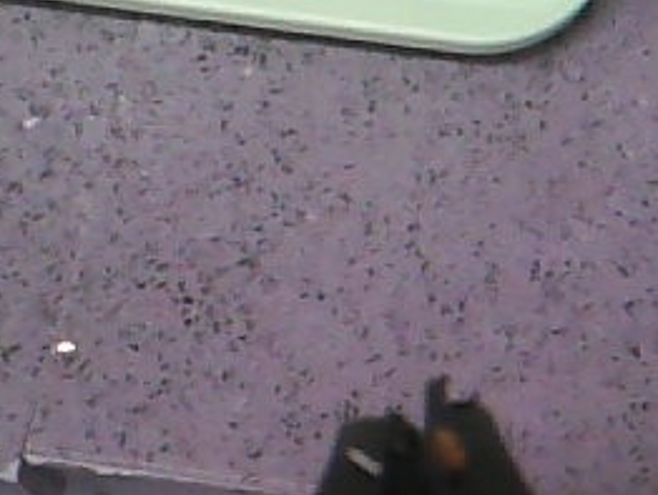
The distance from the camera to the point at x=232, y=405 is 29 centimeters.
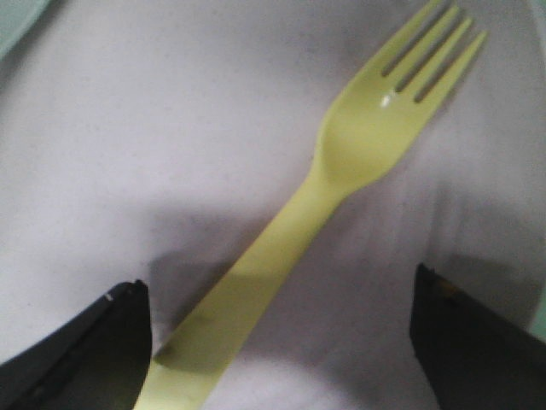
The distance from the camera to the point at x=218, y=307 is 13 centimeters.
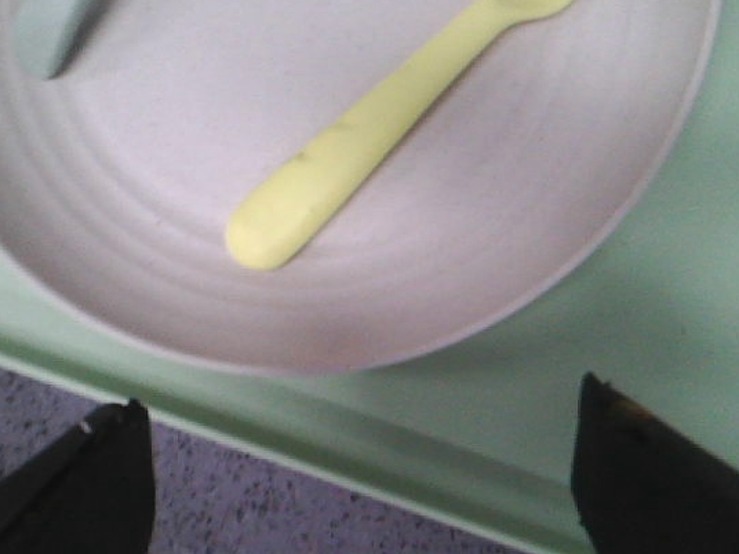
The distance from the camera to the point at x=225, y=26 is 21 centimeters.
